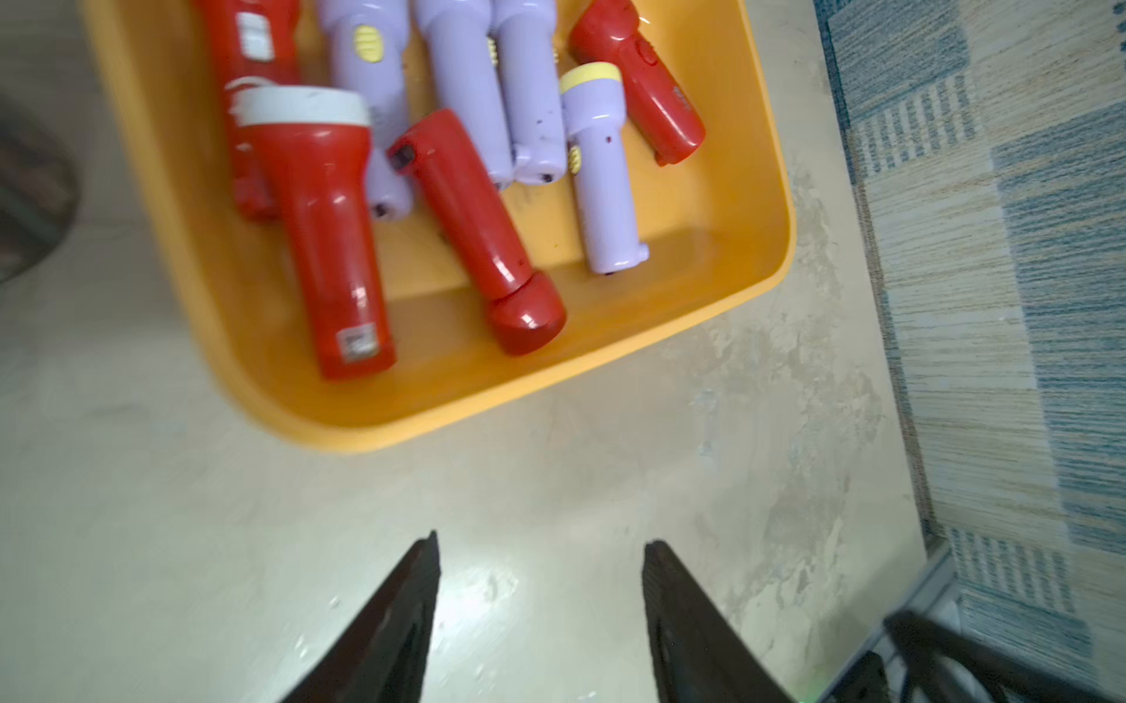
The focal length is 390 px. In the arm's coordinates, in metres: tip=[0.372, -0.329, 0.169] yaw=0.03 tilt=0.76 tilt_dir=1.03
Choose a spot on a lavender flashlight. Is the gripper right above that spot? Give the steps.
Lavender flashlight: pixel (592, 89)
Where the gripper would land: (429, 472)
Error right in the image ≈ 0.076 m
Error up in the image ≈ 0.211 m
Image right, in the arm's axes = (cos(yaw), sin(yaw)) = (cos(0.03), sin(0.03)) = (1.000, 0.030)
Image up, in the arm's axes = (-sin(yaw), cos(yaw)) = (-0.030, 1.000)
Move = error right × image right + error up × image up = 0.076 × (1.000, 0.030) + 0.211 × (-0.030, 1.000) = (0.070, 0.213) m
New position = tip + move = (0.372, -0.329) + (0.070, 0.213) = (0.442, -0.116) m
Length of the move = √(0.070² + 0.213²) = 0.224 m
Lined up (within 0.02 m)? 0.224 ≥ 0.02, so no
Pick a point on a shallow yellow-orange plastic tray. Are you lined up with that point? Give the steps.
Shallow yellow-orange plastic tray: pixel (713, 206)
Where the gripper would land: (429, 472)
Error right in the image ≈ 0.220 m
Error up in the image ≈ 0.187 m
Image right, in the arm's axes = (cos(yaw), sin(yaw)) = (cos(0.03), sin(0.03)) = (1.000, 0.030)
Image up, in the arm's axes = (-sin(yaw), cos(yaw)) = (-0.030, 1.000)
Move = error right × image right + error up × image up = 0.220 × (1.000, 0.030) + 0.187 × (-0.030, 1.000) = (0.214, 0.194) m
New position = tip + move = (0.372, -0.329) + (0.214, 0.194) = (0.586, -0.135) m
Length of the move = √(0.214² + 0.194²) = 0.289 m
Lined up (within 0.02 m)? 0.289 ≥ 0.02, so no
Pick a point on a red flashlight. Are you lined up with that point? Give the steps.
Red flashlight: pixel (431, 152)
Where the gripper would land: (429, 472)
Error right in the image ≈ -0.016 m
Error up in the image ≈ 0.144 m
Image right, in the arm's axes = (cos(yaw), sin(yaw)) = (cos(0.03), sin(0.03)) = (1.000, 0.030)
Image up, in the arm's axes = (-sin(yaw), cos(yaw)) = (-0.030, 1.000)
Move = error right × image right + error up × image up = -0.016 × (1.000, 0.030) + 0.144 × (-0.030, 1.000) = (-0.020, 0.144) m
New position = tip + move = (0.372, -0.329) + (-0.020, 0.144) = (0.352, -0.185) m
Length of the move = √((-0.020)² + 0.144²) = 0.145 m
Lined up (within 0.02 m)? 0.145 ≥ 0.02, so no
